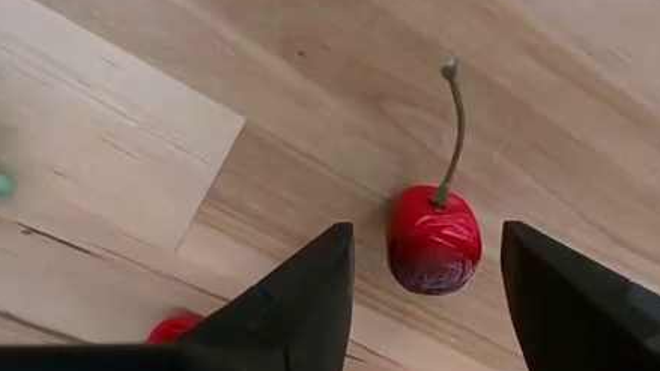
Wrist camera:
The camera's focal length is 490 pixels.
1. Does the gap between the lens and the spot at pixel <190, 153> exceed 6.7 cm? Answer in JSON.
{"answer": true}
2. Tell me the distance between the camera and the spot at pixel <603, 53>. Use cm. A rough figure will do. Answer in JSON.
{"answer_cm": 9}
3. Tell me how far into the scene the spot at pixel <203, 256> sits, measured from the camera. Use cm. A rough figure will do. Answer in JSON.
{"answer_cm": 13}
4. Determine whether the spot at pixel <154, 36> or the spot at pixel <191, 211> is closer to the camera. Answer in JSON.
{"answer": "spot at pixel <154, 36>"}
5. Is the spot at pixel <537, 17> or the spot at pixel <84, 164> the nearer one? Answer in JSON.
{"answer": "spot at pixel <537, 17>"}
